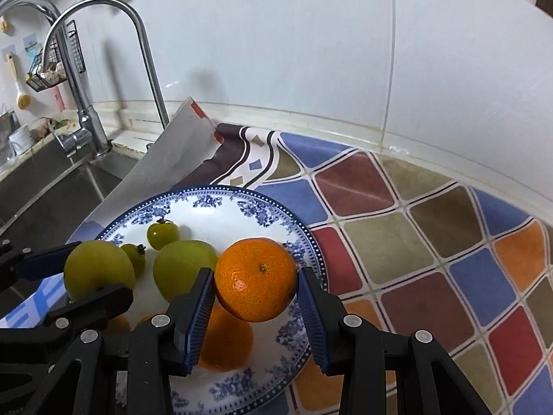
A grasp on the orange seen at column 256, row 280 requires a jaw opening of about 4 cm.
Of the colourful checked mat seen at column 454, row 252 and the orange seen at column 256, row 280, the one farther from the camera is the colourful checked mat.
